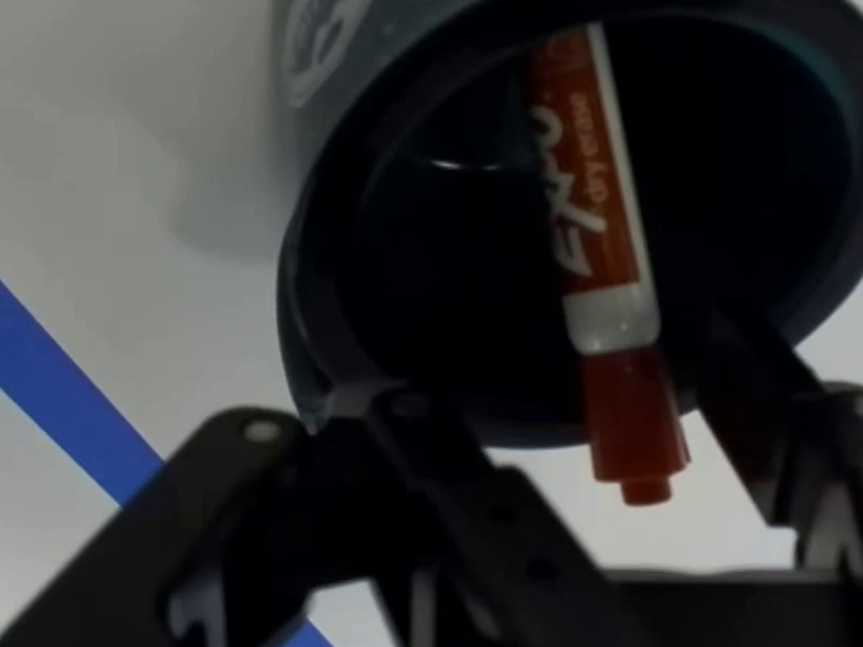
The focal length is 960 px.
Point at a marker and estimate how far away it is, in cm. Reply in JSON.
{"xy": [631, 417], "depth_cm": 16.9}
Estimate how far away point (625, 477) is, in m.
0.17
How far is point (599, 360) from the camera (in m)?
0.17
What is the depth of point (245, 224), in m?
0.25
